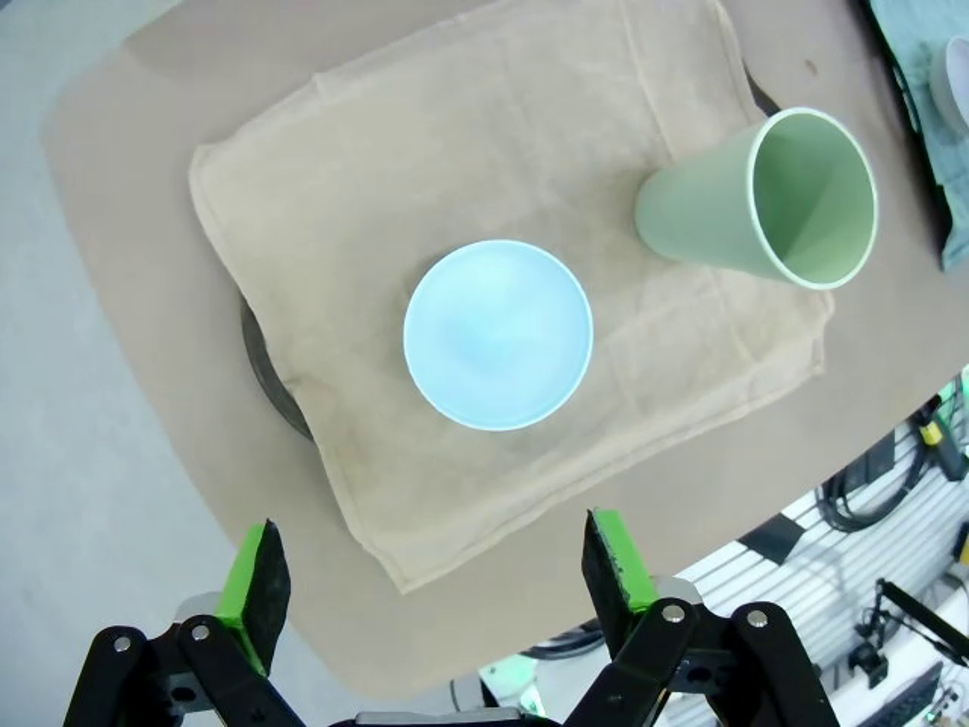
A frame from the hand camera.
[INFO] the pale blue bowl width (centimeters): 12
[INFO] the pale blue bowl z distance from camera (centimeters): 37
